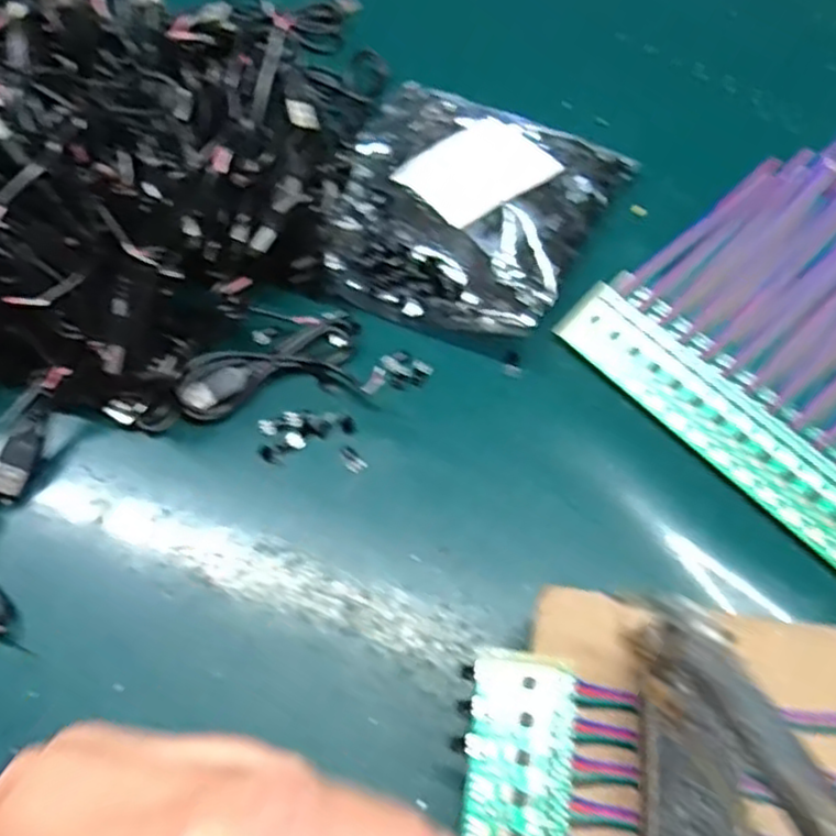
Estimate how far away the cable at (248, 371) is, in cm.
36.7
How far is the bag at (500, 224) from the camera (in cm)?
39.0
